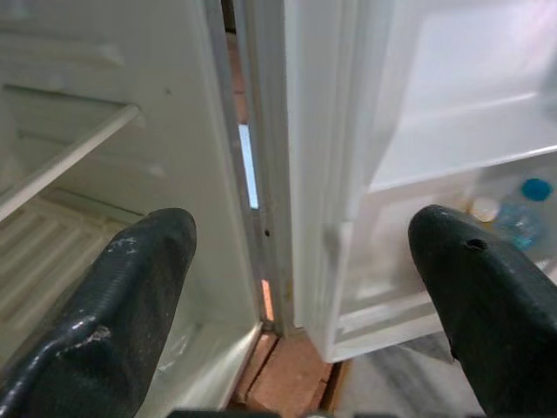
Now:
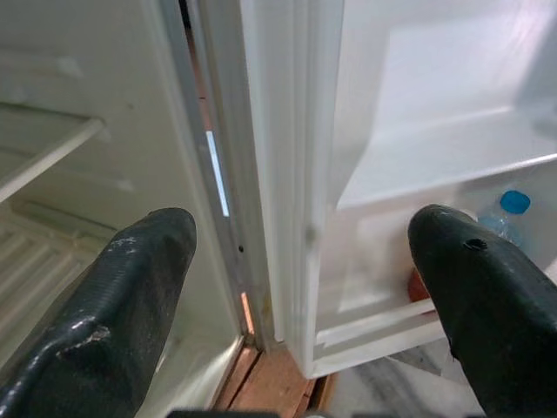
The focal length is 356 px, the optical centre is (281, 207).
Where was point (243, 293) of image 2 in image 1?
[264, 281]
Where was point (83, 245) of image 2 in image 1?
[111, 229]
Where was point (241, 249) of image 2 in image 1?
[267, 233]
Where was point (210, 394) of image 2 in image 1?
[230, 378]
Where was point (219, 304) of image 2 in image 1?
[241, 289]
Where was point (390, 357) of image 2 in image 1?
[403, 346]
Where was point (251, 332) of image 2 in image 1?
[270, 318]
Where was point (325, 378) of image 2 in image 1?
[340, 365]
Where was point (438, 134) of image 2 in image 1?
[464, 121]
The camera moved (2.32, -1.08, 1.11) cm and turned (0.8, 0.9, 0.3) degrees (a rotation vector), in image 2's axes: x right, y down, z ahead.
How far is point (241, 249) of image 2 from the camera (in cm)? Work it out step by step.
Match in image 1: (267, 233)
Lens distortion: small
Without the rotation = (267, 233) rotated by (-0.8, -0.9, -0.3) degrees = (262, 238)
Parallax in x = 262 - 241 = 21 px
Pixels from centre = 262 - 281 = -19 px
Depth = (focal length * move right - pixels from centre * move ahead) / parallax = (356 * 2.32 - (-19) * 1.11) / 21 = (825.92 - (-21.09)) / 21 = 847.01 / 21 = 40.3 cm
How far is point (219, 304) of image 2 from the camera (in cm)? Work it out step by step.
Match in image 1: (241, 289)
Lens distortion: small
Without the rotation = (241, 289) rotated by (-0.8, -0.9, -0.3) degrees = (236, 295)
Parallax in x = 236 - 219 = 17 px
Pixels from centre = 236 - 281 = -45 px
Depth = (focal length * move right - pixels from centre * move ahead) / parallax = (356 * 2.32 - (-45) * 1.11) / 17 = (825.92 - (-49.95)) / 17 = 875.87 / 17 = 51.5 cm
